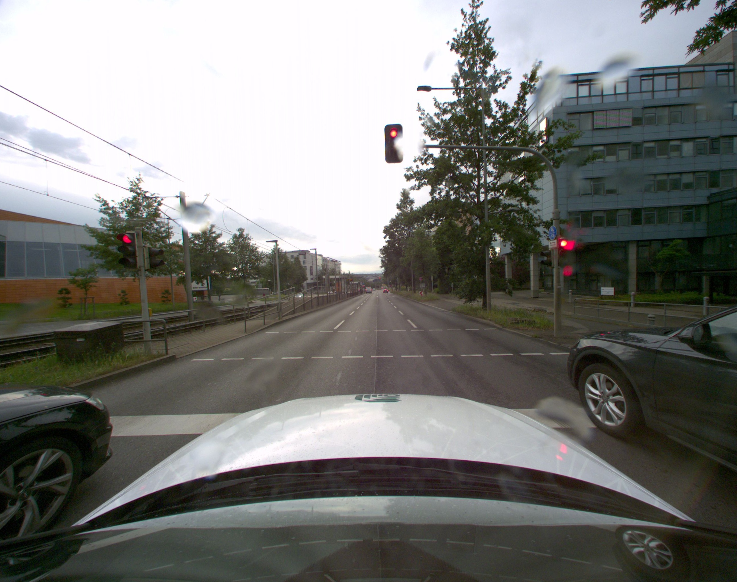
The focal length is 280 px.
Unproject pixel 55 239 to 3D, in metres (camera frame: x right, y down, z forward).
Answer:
(-41.94, -6.46, 36.34)

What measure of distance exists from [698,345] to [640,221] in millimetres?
37507

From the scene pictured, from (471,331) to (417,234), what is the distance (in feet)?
94.1

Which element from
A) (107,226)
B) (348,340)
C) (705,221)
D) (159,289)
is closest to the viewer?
(348,340)

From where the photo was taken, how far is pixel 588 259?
1312 inches

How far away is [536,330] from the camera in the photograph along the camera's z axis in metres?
10.0

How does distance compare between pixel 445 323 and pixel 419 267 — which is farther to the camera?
pixel 419 267

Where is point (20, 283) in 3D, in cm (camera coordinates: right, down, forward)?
(-4278, -71, 3338)

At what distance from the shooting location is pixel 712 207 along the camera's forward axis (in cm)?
2896

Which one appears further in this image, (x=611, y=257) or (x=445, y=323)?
(x=611, y=257)

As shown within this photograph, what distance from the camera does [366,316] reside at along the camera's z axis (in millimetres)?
16218

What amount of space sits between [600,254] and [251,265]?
179ft

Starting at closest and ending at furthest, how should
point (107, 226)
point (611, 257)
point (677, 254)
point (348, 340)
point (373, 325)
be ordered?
point (348, 340) → point (373, 325) → point (677, 254) → point (107, 226) → point (611, 257)

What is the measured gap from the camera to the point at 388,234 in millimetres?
46518

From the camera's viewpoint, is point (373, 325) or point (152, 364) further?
point (373, 325)

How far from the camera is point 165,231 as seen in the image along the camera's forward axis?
31.2 meters

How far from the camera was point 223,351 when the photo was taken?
737 centimetres

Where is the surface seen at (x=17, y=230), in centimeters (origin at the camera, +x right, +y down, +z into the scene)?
(-4437, -723, 3435)

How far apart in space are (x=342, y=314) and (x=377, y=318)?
10.6 ft

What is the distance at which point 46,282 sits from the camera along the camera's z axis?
1371 inches

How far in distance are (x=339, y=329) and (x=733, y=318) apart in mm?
9887

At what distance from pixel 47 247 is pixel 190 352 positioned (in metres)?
51.7

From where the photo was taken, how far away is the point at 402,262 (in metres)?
44.6
